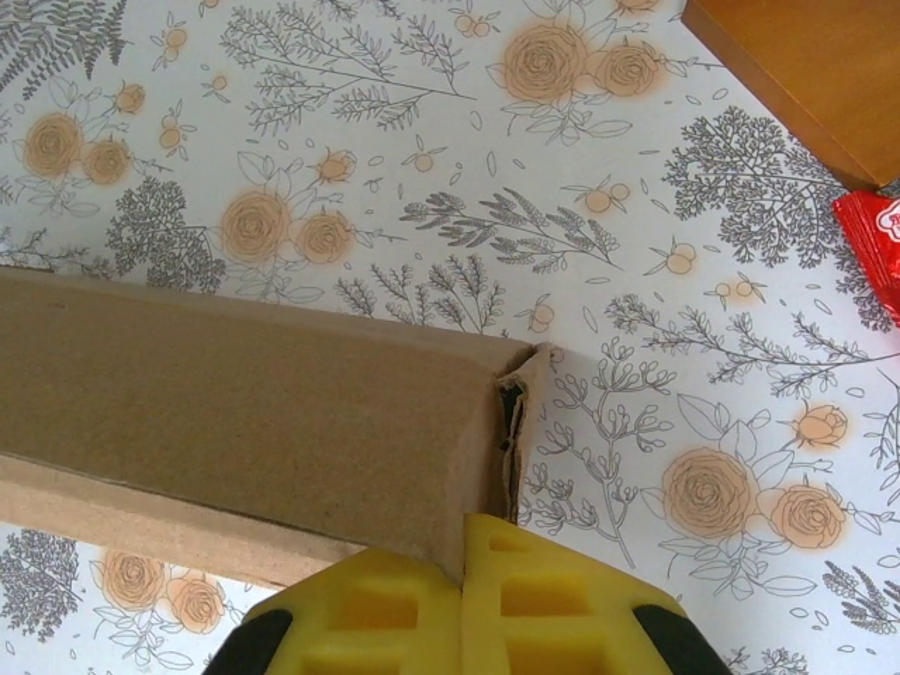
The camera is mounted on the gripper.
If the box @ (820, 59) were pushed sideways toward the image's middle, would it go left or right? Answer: left
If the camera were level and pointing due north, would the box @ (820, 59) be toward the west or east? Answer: east
